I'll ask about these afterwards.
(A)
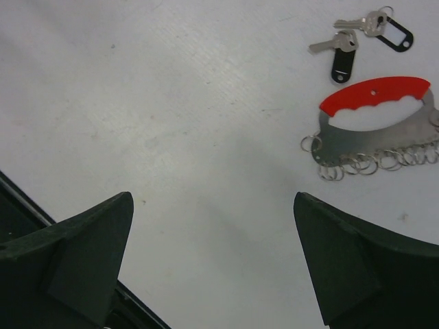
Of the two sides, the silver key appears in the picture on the right.
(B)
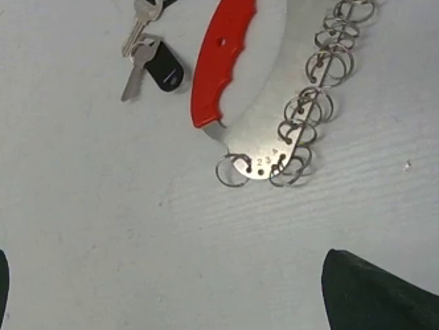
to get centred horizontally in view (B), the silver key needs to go right.
